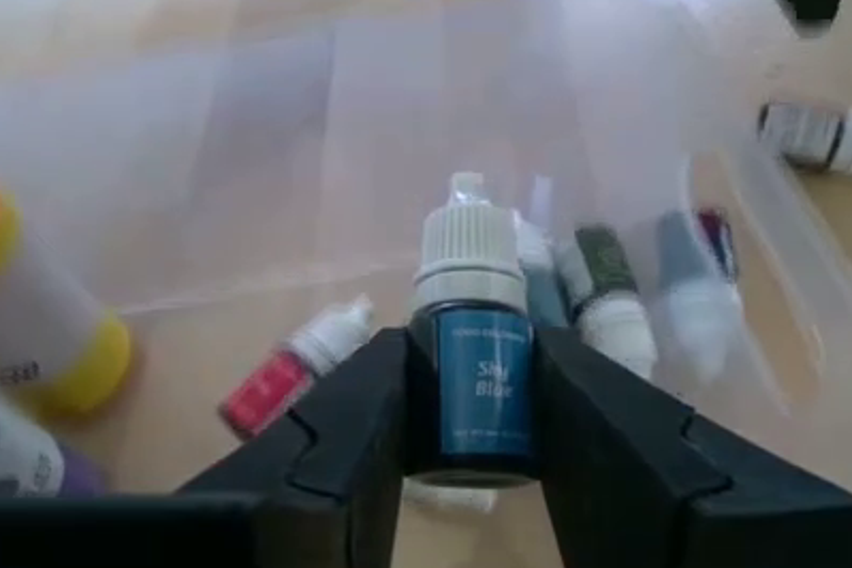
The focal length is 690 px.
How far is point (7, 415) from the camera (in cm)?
14.7
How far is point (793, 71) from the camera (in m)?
0.242
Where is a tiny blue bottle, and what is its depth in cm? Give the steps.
Position in the image: (468, 327)
Edges: (410, 332), (532, 329)
Size in pixels = √((532 − 410)² + (332 − 329)²) = 122 px
Real size ≈ 1.7 cm
Depth = focal length × real size ÷ size in pixels = 690 × 1.7 ÷ 122 = 9.6 cm
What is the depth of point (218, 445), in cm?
18.4
